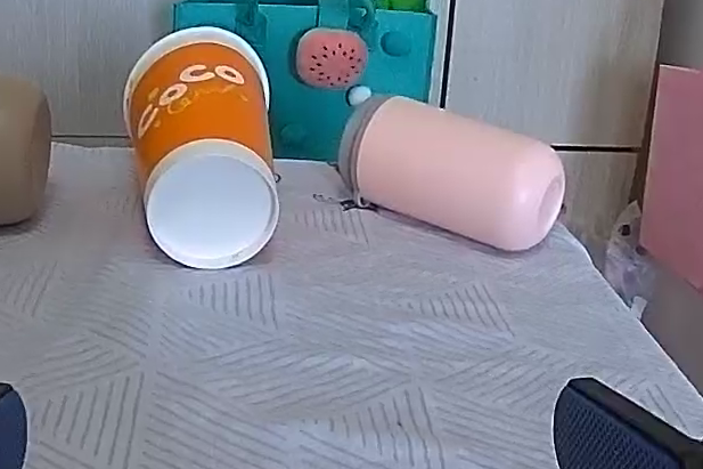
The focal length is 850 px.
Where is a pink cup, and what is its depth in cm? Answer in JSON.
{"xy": [457, 175], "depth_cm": 43.1}
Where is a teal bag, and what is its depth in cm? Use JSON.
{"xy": [312, 43], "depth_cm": 92.1}
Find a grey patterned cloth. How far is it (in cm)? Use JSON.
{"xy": [164, 340], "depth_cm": 32.8}
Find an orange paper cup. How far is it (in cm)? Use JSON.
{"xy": [206, 148], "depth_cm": 37.1}
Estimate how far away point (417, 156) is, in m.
0.44
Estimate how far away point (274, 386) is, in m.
0.30
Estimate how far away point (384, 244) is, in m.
0.43
